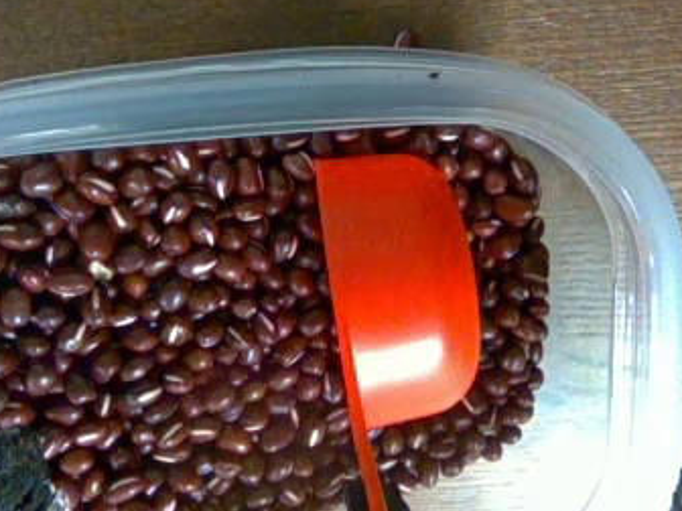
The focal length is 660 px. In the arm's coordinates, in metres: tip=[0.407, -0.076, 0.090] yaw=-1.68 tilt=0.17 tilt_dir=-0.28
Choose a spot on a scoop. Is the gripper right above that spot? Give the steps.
Scoop: at (398, 290)
Spot straight below the gripper: (367, 363)
Offset right in the picture ~ 0.007 m
Offset up in the picture ~ 0.014 m
Picture right, in the arm's axes = (cos(yaw), sin(yaw)) = (cos(-1.68), sin(-1.68)) = (-0.109, -0.994)
Picture up, in the arm's axes = (-sin(yaw), cos(yaw)) = (0.994, -0.109)
Move = offset right * picture right + offset up * picture up = 0.007 * (-0.109, -0.994) + 0.014 * (0.994, -0.109) = (0.013, -0.008) m
Goal = tip + move = (0.407, -0.076) + (0.013, -0.008) = (0.420, -0.084) m
Distance to move = sqrt(0.013**2 + (-0.008)**2) = 0.015 m
Lined up (within 0.02 m)? 0.015 < 0.02, so yes
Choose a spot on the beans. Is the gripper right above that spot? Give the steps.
Beans: at (137, 329)
Spot straight below the gripper: (367, 363)
Offset right in the picture ~ -0.047 m
Offset up in the picture ~ 0.002 m
Picture right, in the arm's axes = (cos(yaw), sin(yaw)) = (cos(-1.68), sin(-1.68)) = (-0.109, -0.994)
Picture up, in the arm's axes = (-sin(yaw), cos(yaw)) = (0.994, -0.109)
Move = offset right * picture right + offset up * picture up = -0.047 * (-0.109, -0.994) + 0.002 * (0.994, -0.109) = (0.007, 0.046) m
Goal = tip + move = (0.407, -0.076) + (0.007, 0.046) = (0.414, -0.030) m
Distance to move = sqrt(0.007**2 + 0.046**2) = 0.047 m
Lined up (within 0.02 m)? 0.047 >= 0.02, so no
